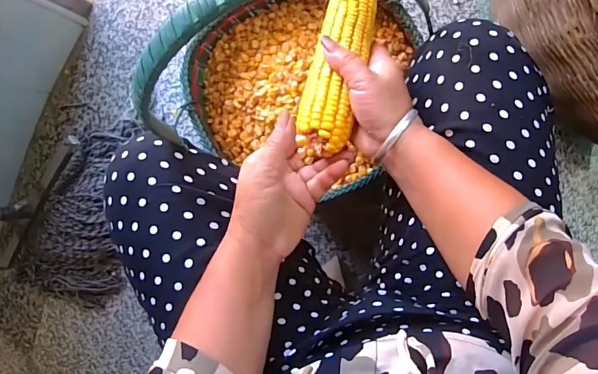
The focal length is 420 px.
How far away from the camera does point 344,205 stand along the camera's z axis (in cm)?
73.7

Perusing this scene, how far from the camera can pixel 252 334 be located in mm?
320

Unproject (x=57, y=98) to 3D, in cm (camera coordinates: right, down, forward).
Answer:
(-50.6, -18.9, 76.7)

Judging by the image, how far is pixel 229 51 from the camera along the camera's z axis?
0.541 meters

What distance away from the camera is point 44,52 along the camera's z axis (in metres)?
0.665

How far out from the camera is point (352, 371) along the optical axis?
0.292m

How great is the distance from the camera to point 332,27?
367mm

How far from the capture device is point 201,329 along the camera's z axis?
0.999ft

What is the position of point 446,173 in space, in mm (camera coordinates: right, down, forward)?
(110, -11, 302)

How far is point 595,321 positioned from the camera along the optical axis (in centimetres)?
20.8

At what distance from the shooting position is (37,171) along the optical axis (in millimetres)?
786

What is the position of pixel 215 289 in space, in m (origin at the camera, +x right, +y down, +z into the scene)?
(-0.066, 0.080, 0.320)
